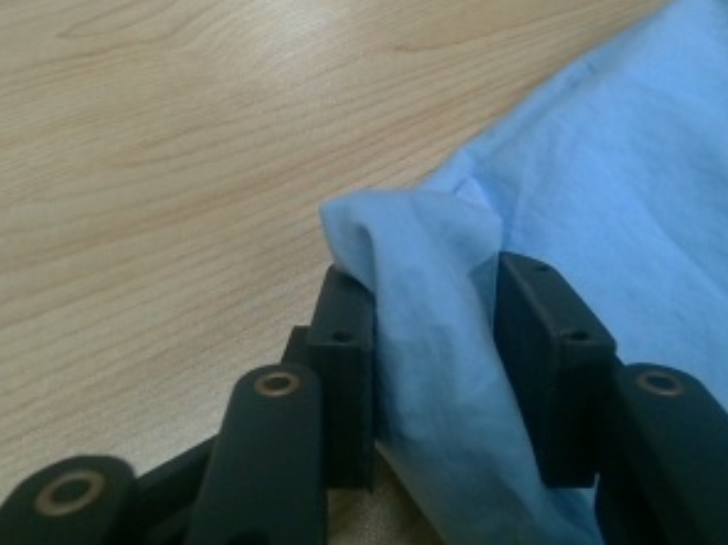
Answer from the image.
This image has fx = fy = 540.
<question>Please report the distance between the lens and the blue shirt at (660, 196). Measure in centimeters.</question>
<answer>The blue shirt at (660, 196) sits about 11.7 centimetres away.</answer>
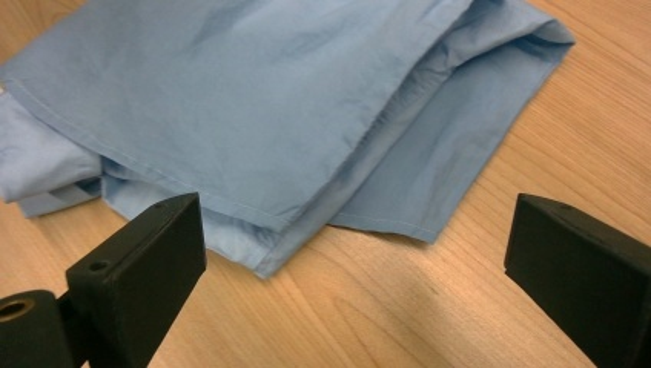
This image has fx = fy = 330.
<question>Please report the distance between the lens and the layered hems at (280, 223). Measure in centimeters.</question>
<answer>The layered hems at (280, 223) sits about 13.3 centimetres away.</answer>
